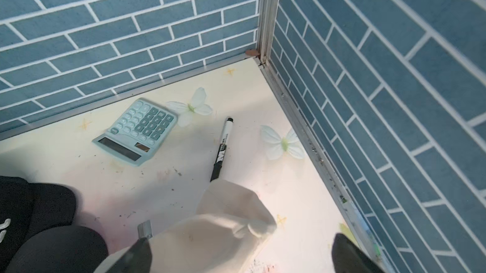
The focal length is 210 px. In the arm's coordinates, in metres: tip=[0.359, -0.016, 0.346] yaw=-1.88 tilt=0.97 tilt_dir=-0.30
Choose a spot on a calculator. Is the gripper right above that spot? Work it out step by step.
Calculator: at (136, 132)
Going straight down, the gripper lands at: (239, 247)
Error right in the image ≈ -0.235 m
Error up in the image ≈ 0.211 m
Image right, in the arm's axes = (cos(yaw), sin(yaw)) = (cos(-1.88), sin(-1.88)) = (-0.304, -0.953)
Image up, in the arm's axes = (-sin(yaw), cos(yaw)) = (0.953, -0.304)
Move = error right × image right + error up × image up = -0.235 × (-0.304, -0.953) + 0.211 × (0.953, -0.304) = (0.273, 0.160) m
Target = tip + move = (0.359, -0.016) + (0.273, 0.160) = (0.632, 0.144) m
Distance to move = √(0.273² + 0.160²) = 0.316 m
Lined up (within 0.02 m)? 0.316 ≥ 0.02, so no
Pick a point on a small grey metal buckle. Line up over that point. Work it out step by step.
Small grey metal buckle: at (145, 229)
Going straight down, the gripper lands at: (239, 247)
Error right in the image ≈ -0.186 m
Error up in the image ≈ 0.026 m
Image right, in the arm's axes = (cos(yaw), sin(yaw)) = (cos(-1.88), sin(-1.88)) = (-0.304, -0.953)
Image up, in the arm's axes = (-sin(yaw), cos(yaw)) = (0.953, -0.304)
Move = error right × image right + error up × image up = -0.186 × (-0.304, -0.953) + 0.026 × (0.953, -0.304) = (0.081, 0.169) m
Target = tip + move = (0.359, -0.016) + (0.081, 0.169) = (0.440, 0.153) m
Distance to move = √(0.081² + 0.169²) = 0.187 m
Lined up before moving (within 0.02 m)? 0.187 ≥ 0.02, so no
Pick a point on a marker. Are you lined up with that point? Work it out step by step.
Marker: at (222, 149)
Going straight down, the gripper lands at: (239, 247)
Error right in the image ≈ -0.038 m
Error up in the image ≈ 0.181 m
Image right, in the arm's axes = (cos(yaw), sin(yaw)) = (cos(-1.88), sin(-1.88)) = (-0.304, -0.953)
Image up, in the arm's axes = (-sin(yaw), cos(yaw)) = (0.953, -0.304)
Move = error right × image right + error up × image up = -0.038 × (-0.304, -0.953) + 0.181 × (0.953, -0.304) = (0.184, -0.019) m
Target = tip + move = (0.359, -0.016) + (0.184, -0.019) = (0.543, -0.035) m
Distance to move = √(0.184² + (-0.019)²) = 0.185 m
Lined up (within 0.02 m)? 0.185 ≥ 0.02, so no
